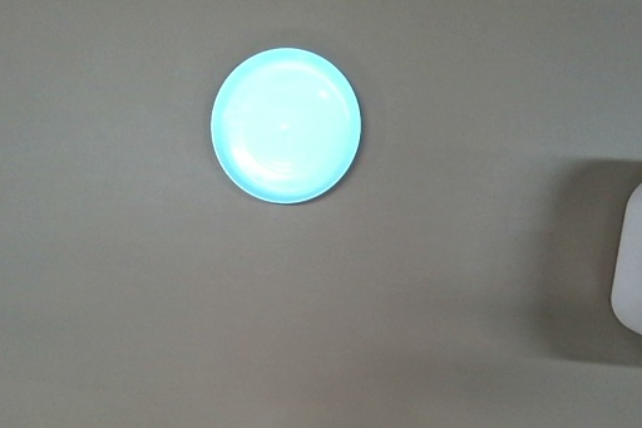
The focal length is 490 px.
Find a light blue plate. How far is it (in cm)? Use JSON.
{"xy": [286, 112], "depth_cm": 60.3}
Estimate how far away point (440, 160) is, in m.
0.606
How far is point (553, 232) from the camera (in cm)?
61.0
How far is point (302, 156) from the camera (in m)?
0.609
